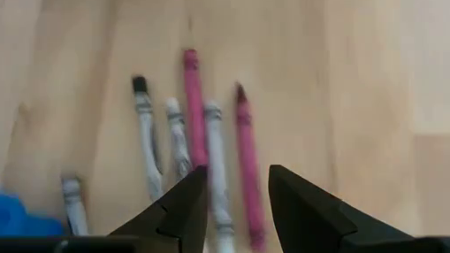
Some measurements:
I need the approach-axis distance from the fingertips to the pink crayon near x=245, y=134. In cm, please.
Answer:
4.9 cm
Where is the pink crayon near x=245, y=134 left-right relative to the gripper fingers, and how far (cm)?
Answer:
0.6 cm to the right
